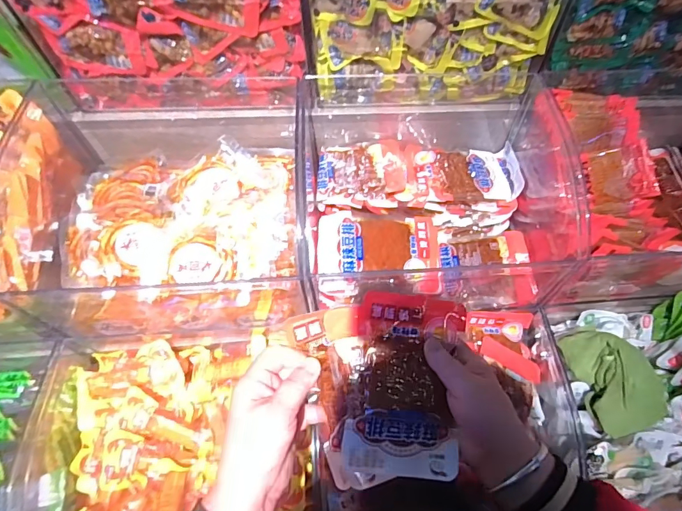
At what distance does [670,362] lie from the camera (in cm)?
50.7

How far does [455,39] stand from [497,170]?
7.56 inches

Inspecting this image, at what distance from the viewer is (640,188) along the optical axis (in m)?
0.48

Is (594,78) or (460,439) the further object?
(594,78)

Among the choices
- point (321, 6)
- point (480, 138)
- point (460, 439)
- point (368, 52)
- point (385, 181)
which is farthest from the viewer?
point (480, 138)

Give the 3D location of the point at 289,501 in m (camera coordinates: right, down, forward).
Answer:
(-0.058, 0.290, 0.491)

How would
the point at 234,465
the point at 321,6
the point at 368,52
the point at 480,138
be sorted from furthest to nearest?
the point at 480,138
the point at 368,52
the point at 321,6
the point at 234,465

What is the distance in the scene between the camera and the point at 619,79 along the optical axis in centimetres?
52.2

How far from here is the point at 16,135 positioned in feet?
1.57

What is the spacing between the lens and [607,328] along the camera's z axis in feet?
1.73

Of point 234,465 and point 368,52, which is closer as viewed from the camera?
point 234,465

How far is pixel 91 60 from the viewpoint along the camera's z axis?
0.50 metres

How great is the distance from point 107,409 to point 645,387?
0.65 m

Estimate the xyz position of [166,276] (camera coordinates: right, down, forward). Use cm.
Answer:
(-19.6, 2.4, 49.0)

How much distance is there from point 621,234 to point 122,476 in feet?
2.17

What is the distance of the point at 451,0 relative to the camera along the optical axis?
17.11 inches

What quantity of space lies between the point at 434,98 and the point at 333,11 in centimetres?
17.0

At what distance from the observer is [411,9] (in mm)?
442

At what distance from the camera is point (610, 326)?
53.1 centimetres

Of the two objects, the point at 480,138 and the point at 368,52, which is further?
the point at 480,138

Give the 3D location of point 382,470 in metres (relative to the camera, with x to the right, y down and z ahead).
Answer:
(0.035, 0.176, 0.334)

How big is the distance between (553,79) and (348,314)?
16.96 inches

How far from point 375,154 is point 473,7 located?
0.21 metres
